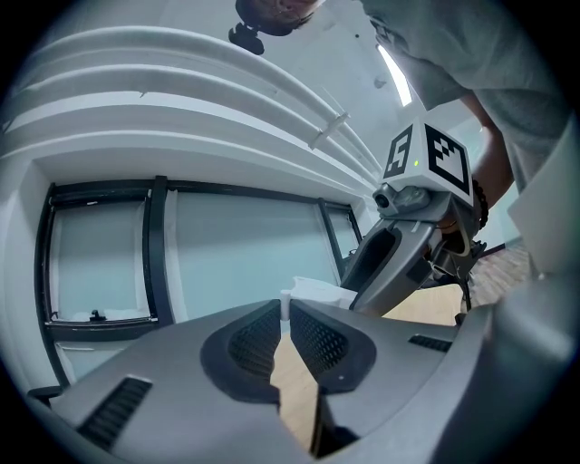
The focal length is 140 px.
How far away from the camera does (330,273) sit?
61.18 inches

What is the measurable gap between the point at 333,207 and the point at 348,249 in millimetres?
672

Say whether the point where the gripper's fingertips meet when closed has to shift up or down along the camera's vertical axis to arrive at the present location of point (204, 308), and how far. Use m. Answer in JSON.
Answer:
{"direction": "down", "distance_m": 0.418}

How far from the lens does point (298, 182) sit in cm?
127.5

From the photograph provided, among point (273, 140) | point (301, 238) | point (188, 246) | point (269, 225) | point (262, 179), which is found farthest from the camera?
point (301, 238)

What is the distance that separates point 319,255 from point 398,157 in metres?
1.481

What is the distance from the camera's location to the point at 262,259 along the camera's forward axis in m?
1.063

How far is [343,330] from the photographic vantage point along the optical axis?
2.38 inches

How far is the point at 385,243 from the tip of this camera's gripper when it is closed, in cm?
11.6

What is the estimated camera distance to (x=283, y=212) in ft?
4.500

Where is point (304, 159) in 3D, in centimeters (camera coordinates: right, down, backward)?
(15.9, -69.1, -119.1)

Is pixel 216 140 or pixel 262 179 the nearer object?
pixel 216 140

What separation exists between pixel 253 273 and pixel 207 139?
95.5 cm

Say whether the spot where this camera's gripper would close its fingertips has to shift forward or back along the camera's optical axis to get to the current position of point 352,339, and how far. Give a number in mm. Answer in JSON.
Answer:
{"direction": "back", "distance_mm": 57}

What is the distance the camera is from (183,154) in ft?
1.941

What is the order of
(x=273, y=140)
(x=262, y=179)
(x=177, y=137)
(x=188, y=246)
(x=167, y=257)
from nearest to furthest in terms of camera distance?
1. (x=177, y=137)
2. (x=167, y=257)
3. (x=188, y=246)
4. (x=273, y=140)
5. (x=262, y=179)

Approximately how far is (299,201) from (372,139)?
6.379ft

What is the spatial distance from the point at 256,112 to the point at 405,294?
0.968 meters

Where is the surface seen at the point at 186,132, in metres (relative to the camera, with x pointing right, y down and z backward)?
(-0.570, -0.564, -0.562)

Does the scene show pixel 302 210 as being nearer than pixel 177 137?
No

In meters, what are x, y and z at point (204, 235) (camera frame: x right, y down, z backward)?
(-0.562, 0.021, -0.844)

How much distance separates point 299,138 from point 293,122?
0.165m

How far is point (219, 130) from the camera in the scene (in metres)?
0.662

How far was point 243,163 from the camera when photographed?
2.727ft

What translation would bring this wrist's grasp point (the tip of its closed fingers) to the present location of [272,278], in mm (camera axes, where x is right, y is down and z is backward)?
(-127, 322, -950)

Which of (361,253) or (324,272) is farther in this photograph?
(324,272)

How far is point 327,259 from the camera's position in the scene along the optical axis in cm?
159.9
